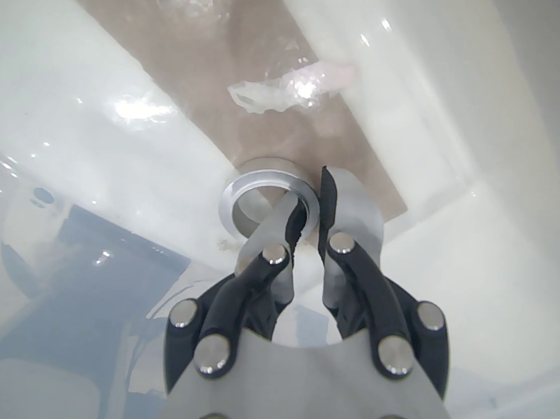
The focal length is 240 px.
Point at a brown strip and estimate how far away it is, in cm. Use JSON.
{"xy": [234, 32], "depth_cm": 8.6}
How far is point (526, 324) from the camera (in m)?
0.255
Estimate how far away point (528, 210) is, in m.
0.152
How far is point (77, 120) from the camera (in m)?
0.098
